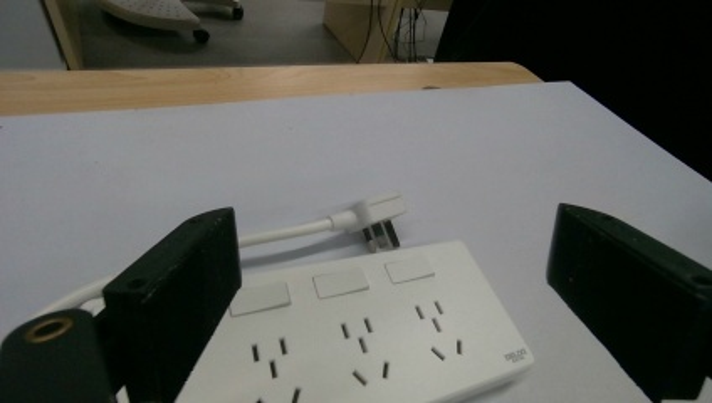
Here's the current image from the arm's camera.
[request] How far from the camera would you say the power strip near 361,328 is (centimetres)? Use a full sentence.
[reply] Relative to the camera, the power strip near 361,328 sits at a depth of 18.6 centimetres.
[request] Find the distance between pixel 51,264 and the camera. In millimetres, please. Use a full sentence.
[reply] From the viewpoint of this photo, pixel 51,264 is 197 millimetres away.
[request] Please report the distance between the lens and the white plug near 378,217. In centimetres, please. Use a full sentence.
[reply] The white plug near 378,217 has a depth from the camera of 23.4 centimetres.
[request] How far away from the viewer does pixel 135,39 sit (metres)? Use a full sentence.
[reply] Relative to the camera, pixel 135,39 sits at a depth of 1.509 metres.
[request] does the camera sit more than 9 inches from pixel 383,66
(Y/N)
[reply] Y
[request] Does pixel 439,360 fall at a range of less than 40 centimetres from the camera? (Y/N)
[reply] Y
